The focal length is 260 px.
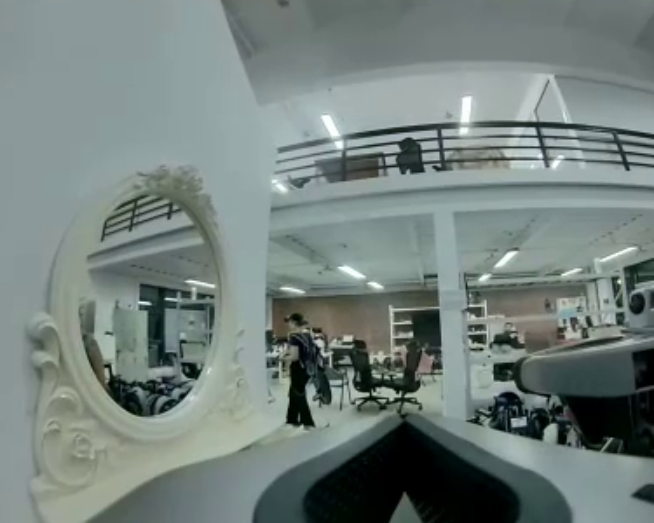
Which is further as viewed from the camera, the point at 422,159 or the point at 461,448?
the point at 422,159

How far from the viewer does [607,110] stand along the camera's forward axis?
2.331 m

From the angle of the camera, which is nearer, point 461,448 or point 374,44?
point 461,448

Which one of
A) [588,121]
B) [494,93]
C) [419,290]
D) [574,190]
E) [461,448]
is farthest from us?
[419,290]

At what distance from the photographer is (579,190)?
2.126 metres

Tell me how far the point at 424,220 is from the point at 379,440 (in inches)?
125.75

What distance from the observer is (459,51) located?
10.001 ft

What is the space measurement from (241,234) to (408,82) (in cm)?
447.9

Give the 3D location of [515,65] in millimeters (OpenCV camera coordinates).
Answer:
(2619, -3140, 2849)

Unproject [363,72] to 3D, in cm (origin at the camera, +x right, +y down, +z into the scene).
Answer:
(42.5, -305.3, 378.8)

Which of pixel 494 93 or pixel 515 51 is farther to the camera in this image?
pixel 494 93

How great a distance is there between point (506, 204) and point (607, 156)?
1.931 m

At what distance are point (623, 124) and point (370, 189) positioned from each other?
421.5cm

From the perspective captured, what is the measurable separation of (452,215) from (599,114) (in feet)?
10.692

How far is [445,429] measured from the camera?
0.078 m

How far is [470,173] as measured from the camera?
8.625 feet

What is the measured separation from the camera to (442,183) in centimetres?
271.5

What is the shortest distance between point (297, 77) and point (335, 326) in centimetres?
487.5

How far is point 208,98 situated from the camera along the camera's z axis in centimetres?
86.0

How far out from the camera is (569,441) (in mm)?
978

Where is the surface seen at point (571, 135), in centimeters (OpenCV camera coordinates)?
(317.6, -187.3, 243.1)

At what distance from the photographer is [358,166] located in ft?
11.396

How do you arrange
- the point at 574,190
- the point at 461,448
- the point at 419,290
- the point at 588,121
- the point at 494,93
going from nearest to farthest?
the point at 461,448, the point at 574,190, the point at 588,121, the point at 494,93, the point at 419,290
